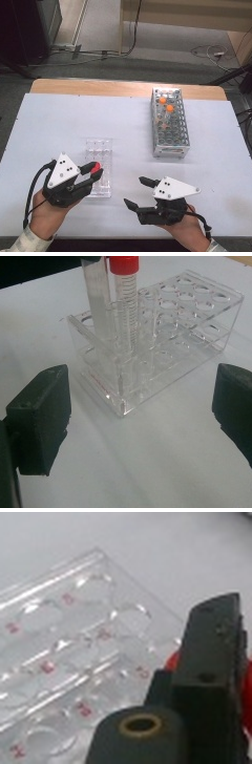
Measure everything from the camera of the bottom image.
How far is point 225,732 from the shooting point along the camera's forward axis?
3.14 inches

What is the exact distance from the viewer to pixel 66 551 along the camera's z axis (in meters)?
0.36

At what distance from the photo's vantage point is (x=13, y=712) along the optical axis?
0.19m

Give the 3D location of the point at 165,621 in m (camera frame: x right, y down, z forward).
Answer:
(0.016, -0.006, 0.211)

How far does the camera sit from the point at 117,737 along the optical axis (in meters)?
0.07

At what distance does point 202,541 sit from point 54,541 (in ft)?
0.31

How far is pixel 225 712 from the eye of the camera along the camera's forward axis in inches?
3.11

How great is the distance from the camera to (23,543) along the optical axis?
1.209ft

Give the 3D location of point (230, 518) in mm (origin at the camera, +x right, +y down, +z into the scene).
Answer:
(72, -82, 367)

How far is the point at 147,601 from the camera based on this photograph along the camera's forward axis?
0.22 m

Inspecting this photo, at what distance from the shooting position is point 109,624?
21.4cm

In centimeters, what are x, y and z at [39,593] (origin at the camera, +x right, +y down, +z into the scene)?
(-3.3, -1.7, 22.7)

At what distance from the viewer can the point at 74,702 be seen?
7.54 inches
